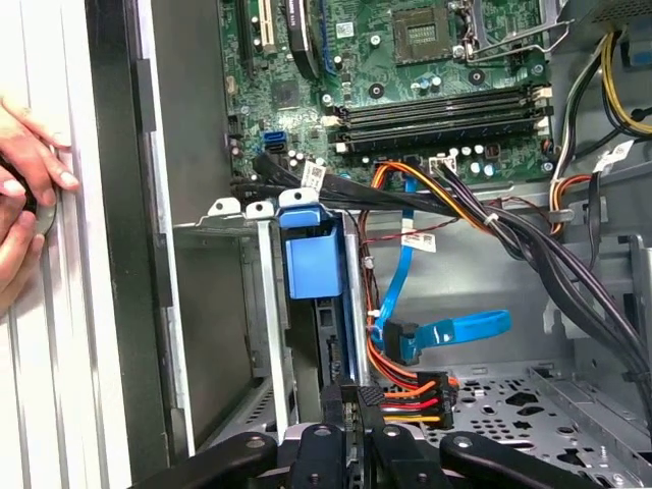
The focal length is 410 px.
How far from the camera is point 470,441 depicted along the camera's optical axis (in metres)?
0.105

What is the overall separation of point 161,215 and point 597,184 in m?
0.236

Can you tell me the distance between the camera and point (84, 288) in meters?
0.367

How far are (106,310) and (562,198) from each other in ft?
1.260

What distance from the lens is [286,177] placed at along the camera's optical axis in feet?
0.845

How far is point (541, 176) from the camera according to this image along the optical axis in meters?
0.298

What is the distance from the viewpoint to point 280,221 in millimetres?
173

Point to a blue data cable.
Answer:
(449, 332)

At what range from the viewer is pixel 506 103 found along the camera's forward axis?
29.2 centimetres

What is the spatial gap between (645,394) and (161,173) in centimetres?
23.7

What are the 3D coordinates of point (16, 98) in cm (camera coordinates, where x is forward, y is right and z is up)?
(36.8, -28.2, 13.9)

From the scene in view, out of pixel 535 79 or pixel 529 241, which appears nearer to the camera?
pixel 529 241

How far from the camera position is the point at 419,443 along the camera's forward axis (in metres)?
0.109

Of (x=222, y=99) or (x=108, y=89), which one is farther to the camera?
(x=222, y=99)

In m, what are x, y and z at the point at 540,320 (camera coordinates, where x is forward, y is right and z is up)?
(0.315, 0.170, -0.056)

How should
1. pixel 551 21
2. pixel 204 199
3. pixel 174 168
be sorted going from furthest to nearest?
pixel 551 21 → pixel 204 199 → pixel 174 168

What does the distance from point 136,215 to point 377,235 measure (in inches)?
7.84

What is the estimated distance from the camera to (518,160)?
0.981ft
